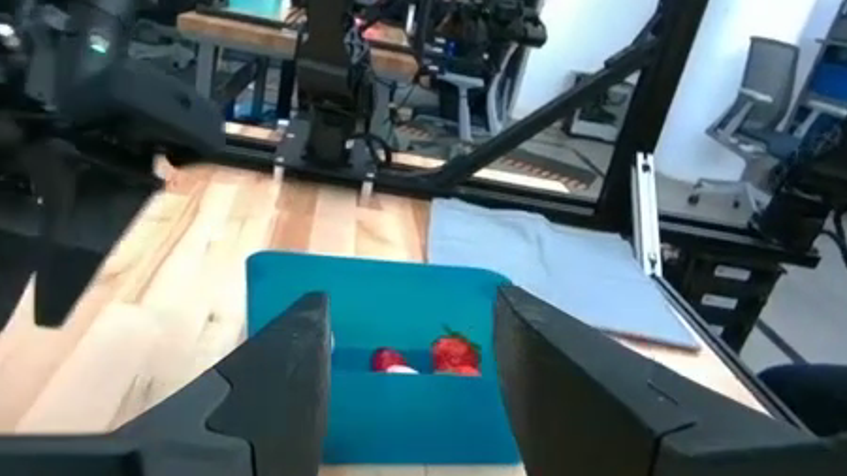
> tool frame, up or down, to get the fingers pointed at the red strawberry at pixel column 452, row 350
Down
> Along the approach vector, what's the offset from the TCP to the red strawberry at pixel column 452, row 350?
25.4cm
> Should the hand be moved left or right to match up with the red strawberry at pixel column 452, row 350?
Right
